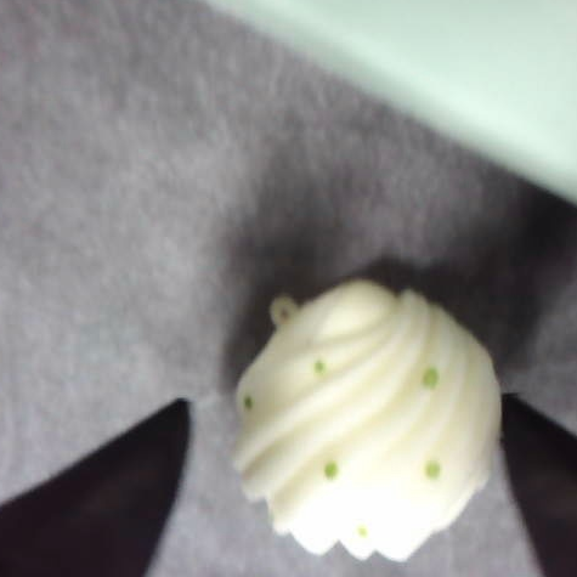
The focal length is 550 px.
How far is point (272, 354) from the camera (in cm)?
11.1
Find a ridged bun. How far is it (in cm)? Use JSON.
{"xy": [367, 422], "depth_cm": 10.1}
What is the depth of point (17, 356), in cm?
13.5
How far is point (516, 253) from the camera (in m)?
0.118
